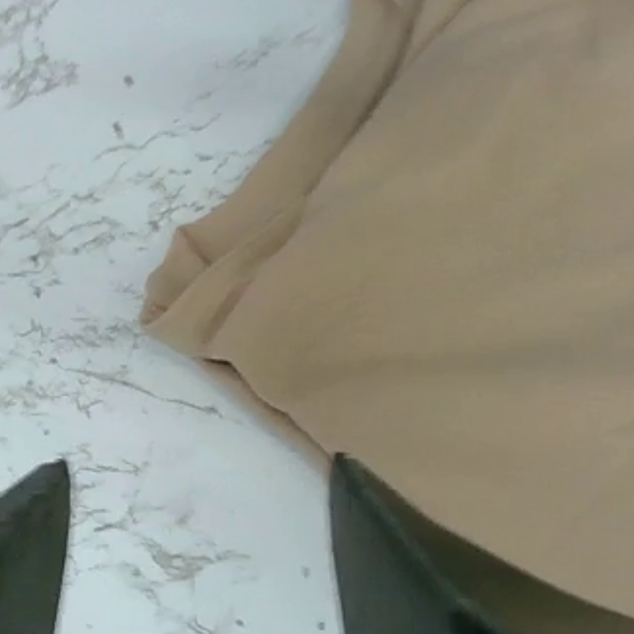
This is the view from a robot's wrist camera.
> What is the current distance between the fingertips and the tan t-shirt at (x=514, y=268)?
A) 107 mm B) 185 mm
B
